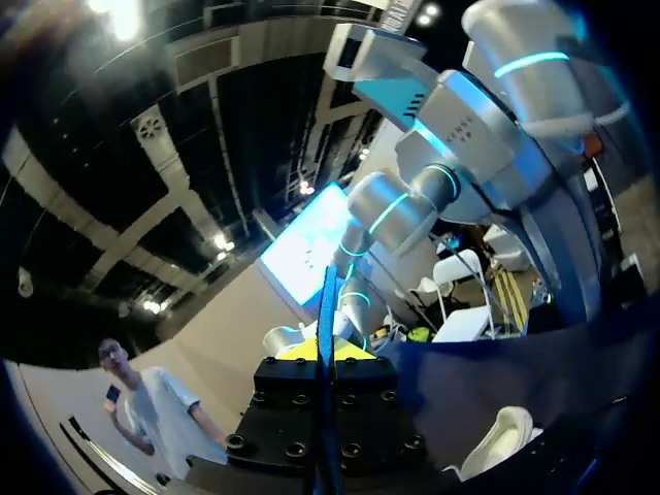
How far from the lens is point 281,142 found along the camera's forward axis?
199.57 inches

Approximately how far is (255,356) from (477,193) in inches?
94.93

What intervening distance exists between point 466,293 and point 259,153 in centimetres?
523.0

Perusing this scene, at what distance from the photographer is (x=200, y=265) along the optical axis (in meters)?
5.87

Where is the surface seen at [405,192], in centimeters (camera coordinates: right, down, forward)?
(16.7, -12.9, 43.4)

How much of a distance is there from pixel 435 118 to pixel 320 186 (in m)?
6.97

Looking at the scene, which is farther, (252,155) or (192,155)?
(252,155)

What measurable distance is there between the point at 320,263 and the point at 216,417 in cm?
209.4

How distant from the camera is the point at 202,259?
5.78 meters

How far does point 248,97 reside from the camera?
11.732 feet

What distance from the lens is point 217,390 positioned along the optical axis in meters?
1.95

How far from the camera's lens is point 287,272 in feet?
6.85

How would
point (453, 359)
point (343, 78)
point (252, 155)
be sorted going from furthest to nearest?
1. point (252, 155)
2. point (453, 359)
3. point (343, 78)

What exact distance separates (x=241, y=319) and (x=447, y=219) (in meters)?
2.22

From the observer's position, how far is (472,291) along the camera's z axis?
79.10 inches

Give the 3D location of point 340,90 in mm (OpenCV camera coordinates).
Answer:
(353, -4384, 4682)

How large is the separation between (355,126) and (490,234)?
19.186ft

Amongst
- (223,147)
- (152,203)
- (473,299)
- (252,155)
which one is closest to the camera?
(473,299)

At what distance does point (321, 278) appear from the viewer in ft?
6.61

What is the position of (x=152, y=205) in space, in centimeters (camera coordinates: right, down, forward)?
(-382.1, -102.3, 352.3)

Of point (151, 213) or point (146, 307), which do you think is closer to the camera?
point (151, 213)

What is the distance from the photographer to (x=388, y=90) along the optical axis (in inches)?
71.30
